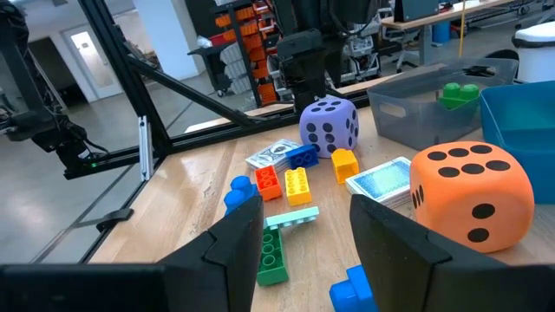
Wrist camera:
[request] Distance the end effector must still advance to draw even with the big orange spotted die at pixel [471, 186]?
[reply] Looking down the gripper's axis, the fingertips are behind the big orange spotted die at pixel [471, 186] by 11.0 cm.
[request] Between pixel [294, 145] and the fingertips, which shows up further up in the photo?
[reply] In the photo, pixel [294, 145] appears further up.
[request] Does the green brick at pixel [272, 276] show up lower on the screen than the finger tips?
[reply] Yes.
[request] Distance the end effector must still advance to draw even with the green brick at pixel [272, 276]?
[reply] Looking down the gripper's axis, the fingertips are behind the green brick at pixel [272, 276] by 12.3 cm.
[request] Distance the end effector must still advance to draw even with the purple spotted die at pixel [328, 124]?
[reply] Looking down the gripper's axis, the fingertips are behind the purple spotted die at pixel [328, 124] by 33.5 cm.
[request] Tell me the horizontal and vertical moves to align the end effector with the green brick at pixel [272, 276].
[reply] Along its own axes, the gripper should go toward the green brick at pixel [272, 276] by 1.7 cm left and 15.2 cm down.
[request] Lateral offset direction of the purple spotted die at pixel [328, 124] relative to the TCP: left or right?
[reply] To reach the purple spotted die at pixel [328, 124], the hand has to go right.
